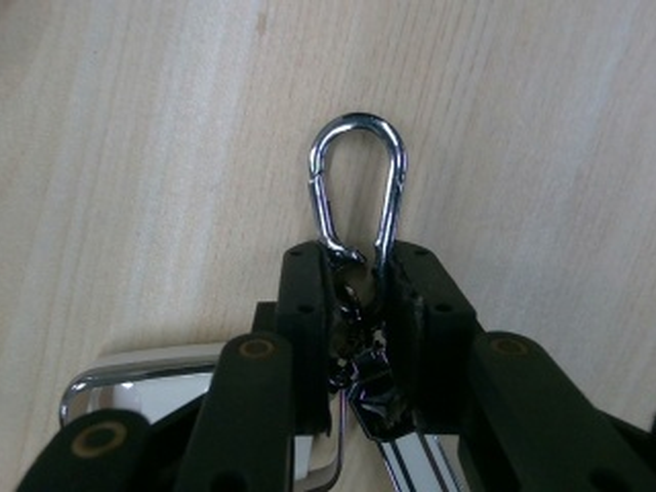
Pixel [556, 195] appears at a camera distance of one hundred seven millimetres.
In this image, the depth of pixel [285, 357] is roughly sixty-five millimetres.
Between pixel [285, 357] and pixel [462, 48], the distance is seventy-nine millimetres.
